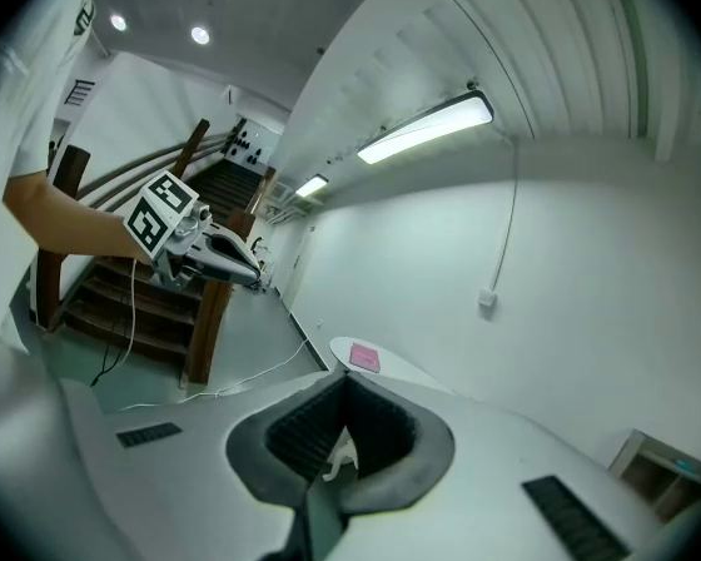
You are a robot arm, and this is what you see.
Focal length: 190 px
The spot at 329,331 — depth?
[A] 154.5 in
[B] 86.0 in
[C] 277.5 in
B
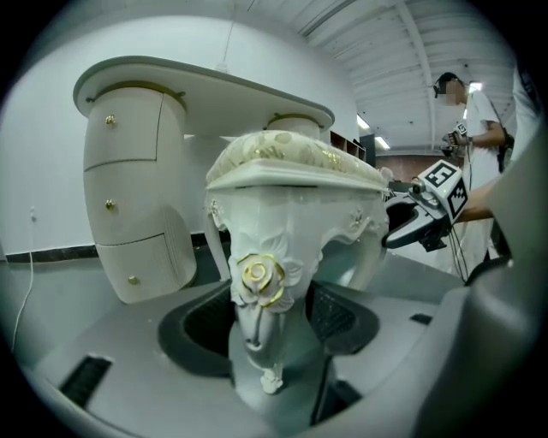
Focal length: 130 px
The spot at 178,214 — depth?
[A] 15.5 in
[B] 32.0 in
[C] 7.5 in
A
